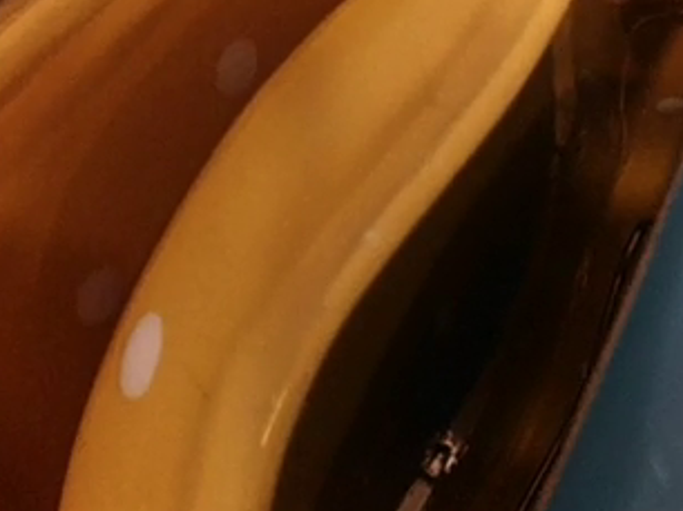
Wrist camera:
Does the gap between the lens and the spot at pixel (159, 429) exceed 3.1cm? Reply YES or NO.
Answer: YES
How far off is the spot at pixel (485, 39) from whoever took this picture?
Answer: Depth: 8cm.
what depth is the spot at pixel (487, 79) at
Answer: About 7cm.
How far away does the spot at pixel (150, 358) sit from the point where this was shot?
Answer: Its depth is about 7cm.
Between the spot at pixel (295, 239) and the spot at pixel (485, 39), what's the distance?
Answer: The distance is about 3cm.
